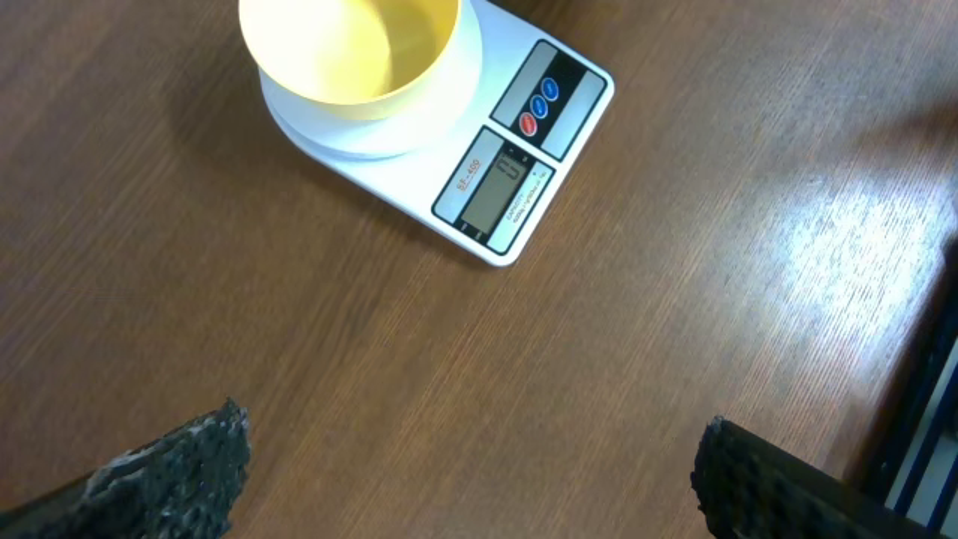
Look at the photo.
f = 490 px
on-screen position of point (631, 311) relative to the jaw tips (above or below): above
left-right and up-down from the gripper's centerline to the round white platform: 6.2cm to the left, 1.3cm up
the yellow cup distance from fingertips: 27.7cm
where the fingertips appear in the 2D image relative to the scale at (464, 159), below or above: below
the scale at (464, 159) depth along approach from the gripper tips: 23.9cm
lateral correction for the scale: 0.9cm to the left
